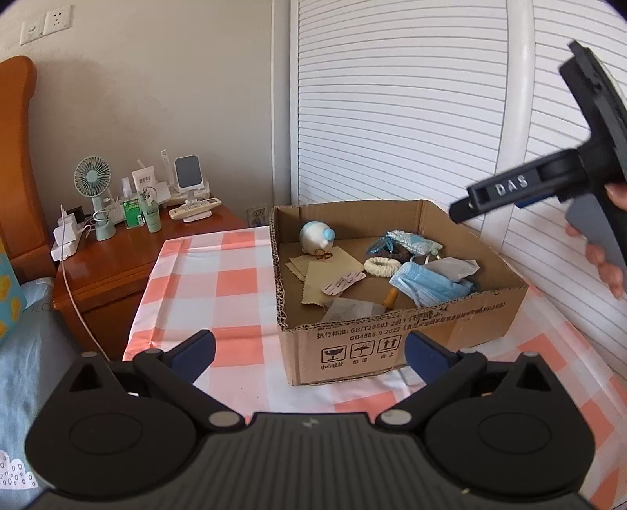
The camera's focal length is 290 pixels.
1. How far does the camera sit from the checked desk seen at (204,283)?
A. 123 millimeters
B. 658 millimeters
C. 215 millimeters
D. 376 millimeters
D.
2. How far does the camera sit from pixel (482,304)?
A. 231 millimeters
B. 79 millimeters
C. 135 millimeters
A.
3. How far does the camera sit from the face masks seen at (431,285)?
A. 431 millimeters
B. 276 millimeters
B.
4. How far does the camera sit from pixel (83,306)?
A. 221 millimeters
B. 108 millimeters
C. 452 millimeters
C.
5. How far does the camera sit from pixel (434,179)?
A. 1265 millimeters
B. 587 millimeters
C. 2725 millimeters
B.
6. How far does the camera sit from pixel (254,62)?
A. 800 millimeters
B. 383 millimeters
A.
